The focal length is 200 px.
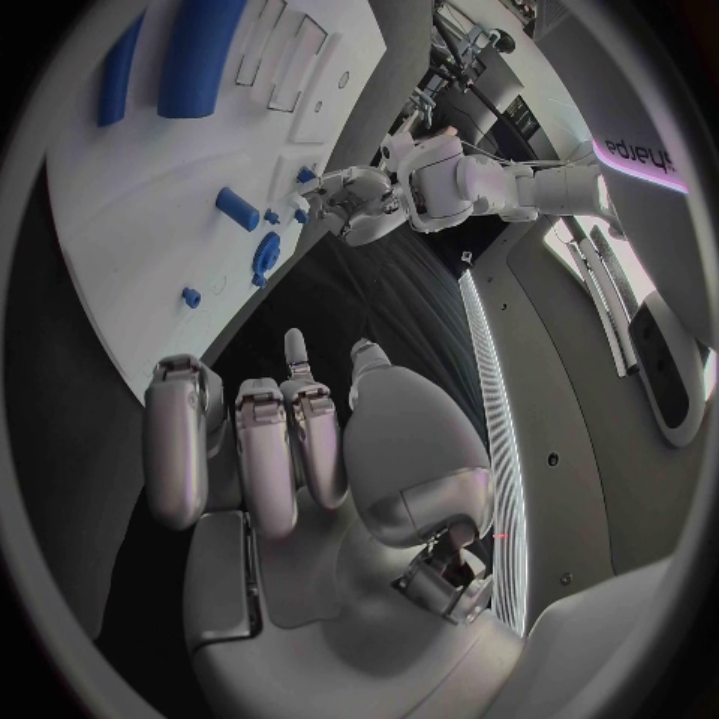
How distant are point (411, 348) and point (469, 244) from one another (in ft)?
7.51

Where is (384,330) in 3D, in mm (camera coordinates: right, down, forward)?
(156, -121, 1045)

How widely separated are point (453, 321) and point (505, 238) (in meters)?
1.53

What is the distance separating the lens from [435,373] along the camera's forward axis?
1.16m

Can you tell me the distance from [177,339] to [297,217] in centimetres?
25.7

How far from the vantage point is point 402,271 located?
1.57m

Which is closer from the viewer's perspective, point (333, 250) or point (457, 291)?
point (333, 250)

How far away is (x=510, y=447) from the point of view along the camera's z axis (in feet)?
3.61

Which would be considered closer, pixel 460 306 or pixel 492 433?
pixel 492 433

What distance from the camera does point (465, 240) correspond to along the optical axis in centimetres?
247.2

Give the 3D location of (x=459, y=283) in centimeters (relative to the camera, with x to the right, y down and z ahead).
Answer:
(154.6, -89.1, 267.4)

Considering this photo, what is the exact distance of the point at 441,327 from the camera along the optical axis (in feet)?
5.00

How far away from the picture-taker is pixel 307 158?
22.1 centimetres

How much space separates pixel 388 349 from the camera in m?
0.99

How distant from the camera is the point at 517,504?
86.9cm

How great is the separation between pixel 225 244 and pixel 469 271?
123.74 inches

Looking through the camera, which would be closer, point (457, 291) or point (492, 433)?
point (492, 433)
